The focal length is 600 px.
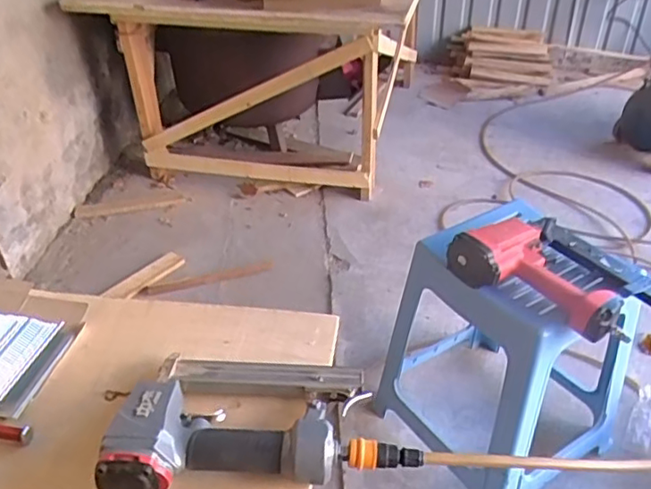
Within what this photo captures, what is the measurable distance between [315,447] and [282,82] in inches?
48.62

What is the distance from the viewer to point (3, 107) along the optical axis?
1500mm

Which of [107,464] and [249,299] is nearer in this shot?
[107,464]

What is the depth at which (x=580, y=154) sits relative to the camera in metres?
1.820

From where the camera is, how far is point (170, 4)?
151.9cm

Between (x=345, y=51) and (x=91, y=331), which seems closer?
(x=91, y=331)

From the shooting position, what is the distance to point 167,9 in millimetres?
1533

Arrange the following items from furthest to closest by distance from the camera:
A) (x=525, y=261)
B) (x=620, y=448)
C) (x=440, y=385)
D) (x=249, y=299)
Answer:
(x=249, y=299) > (x=440, y=385) > (x=620, y=448) > (x=525, y=261)

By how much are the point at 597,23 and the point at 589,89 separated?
0.297 metres

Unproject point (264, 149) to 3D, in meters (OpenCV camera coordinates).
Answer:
(-0.190, -0.296, 1.898)

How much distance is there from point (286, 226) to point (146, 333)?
1.069m

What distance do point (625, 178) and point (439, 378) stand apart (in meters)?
0.909

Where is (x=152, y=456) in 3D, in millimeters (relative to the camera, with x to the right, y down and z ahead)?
(-142, 173, 489)

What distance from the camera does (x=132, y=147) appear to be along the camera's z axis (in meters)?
2.016

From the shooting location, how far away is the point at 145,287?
1.557m

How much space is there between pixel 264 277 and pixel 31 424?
1004mm

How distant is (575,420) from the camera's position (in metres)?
1.226

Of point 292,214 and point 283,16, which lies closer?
point 283,16

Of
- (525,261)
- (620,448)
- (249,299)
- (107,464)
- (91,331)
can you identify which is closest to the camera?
(107,464)

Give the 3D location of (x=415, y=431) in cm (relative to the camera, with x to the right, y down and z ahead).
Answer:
(17.6, 36.4, 115.6)

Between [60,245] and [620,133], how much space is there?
1698mm

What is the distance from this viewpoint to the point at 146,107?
1.802m

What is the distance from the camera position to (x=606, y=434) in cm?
118.8
